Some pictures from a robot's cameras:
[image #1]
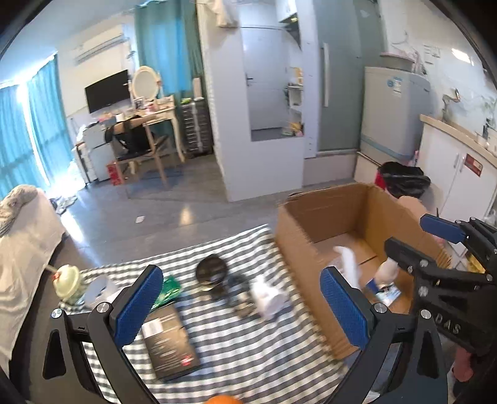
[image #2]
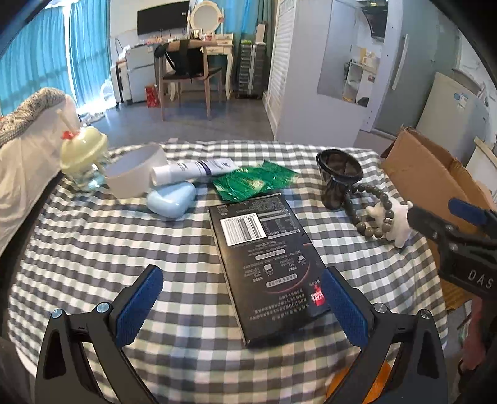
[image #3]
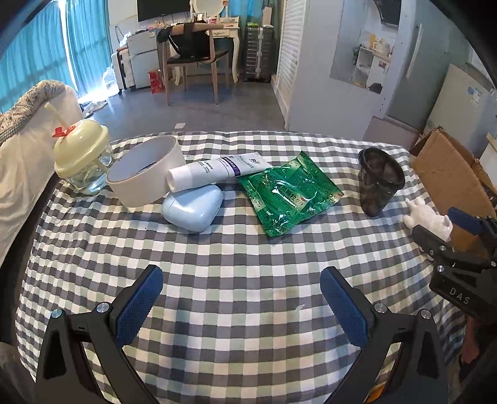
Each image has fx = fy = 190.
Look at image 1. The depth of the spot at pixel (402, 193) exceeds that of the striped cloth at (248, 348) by 64.4 centimetres.
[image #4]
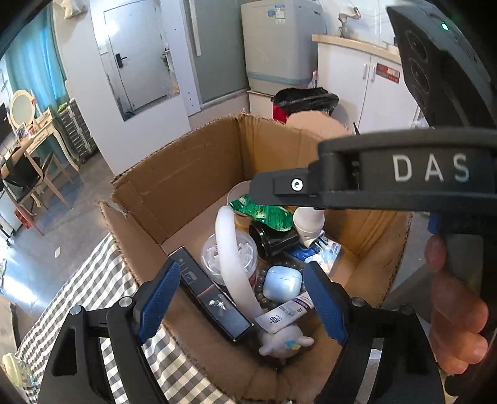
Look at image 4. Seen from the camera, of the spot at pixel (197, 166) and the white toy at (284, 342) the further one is the spot at pixel (197, 166).
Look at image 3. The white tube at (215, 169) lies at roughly 16.2 centimetres from the camera.
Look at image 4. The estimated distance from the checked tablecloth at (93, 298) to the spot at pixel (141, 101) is 108.6 centimetres.
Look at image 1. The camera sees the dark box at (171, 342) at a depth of 22.3 centimetres.
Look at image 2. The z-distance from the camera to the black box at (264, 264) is 13.7 centimetres.
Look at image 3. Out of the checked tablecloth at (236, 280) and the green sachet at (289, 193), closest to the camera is the checked tablecloth.
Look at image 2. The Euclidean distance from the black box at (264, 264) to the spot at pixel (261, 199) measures 7.0 centimetres.
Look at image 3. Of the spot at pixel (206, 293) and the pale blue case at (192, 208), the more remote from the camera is the pale blue case at (192, 208).
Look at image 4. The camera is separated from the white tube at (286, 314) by 18.8 centimetres.
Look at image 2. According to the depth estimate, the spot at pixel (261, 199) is 18.4 centimetres from the camera.
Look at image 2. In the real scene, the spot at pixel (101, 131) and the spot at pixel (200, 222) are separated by 212.9 centimetres, point to point.
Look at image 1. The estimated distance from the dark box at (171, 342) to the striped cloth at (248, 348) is 11.6 centimetres.
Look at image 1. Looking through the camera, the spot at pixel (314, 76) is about 100.6 centimetres away.
